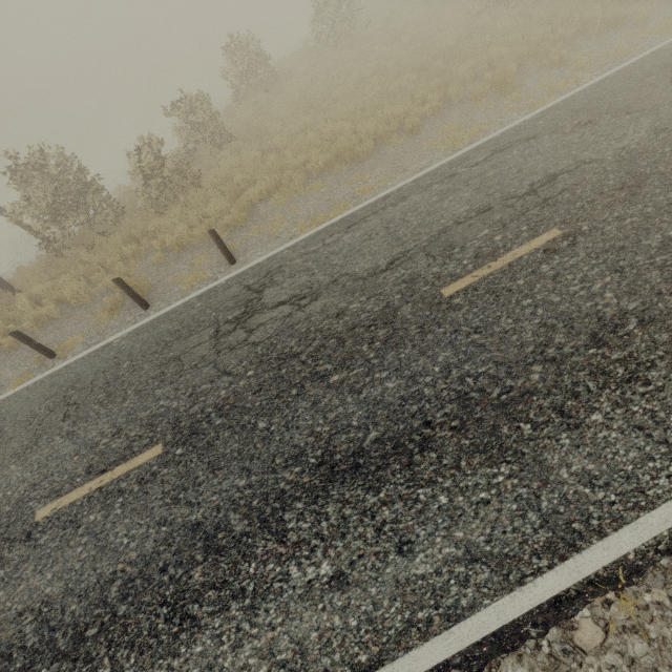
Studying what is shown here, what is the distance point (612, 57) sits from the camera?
29.2 feet

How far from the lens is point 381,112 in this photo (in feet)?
34.6

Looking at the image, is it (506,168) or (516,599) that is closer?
(516,599)

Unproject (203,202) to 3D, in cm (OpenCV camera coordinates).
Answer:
(-445, -449, 1126)

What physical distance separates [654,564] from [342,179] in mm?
9404

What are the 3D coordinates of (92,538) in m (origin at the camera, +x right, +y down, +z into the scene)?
(-3.48, 2.89, 4.80)

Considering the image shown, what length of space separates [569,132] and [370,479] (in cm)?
817

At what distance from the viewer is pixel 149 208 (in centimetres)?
1111

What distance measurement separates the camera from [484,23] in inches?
497

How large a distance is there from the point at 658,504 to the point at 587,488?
0.59m

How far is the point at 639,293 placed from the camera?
180 inches

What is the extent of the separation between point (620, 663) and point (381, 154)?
1039 centimetres

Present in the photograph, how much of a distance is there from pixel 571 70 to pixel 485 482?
11347mm

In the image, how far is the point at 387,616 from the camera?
3420 millimetres

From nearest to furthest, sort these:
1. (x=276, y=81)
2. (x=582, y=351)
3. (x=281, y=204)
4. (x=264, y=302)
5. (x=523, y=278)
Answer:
(x=582, y=351) < (x=523, y=278) < (x=264, y=302) < (x=281, y=204) < (x=276, y=81)

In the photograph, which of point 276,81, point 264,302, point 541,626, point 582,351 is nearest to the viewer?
point 541,626

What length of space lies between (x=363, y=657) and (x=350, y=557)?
32.9 inches

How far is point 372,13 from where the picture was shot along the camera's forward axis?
1841cm

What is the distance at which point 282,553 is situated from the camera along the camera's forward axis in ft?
13.1

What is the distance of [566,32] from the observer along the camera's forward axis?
9.99 metres

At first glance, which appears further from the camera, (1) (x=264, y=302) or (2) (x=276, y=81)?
(2) (x=276, y=81)
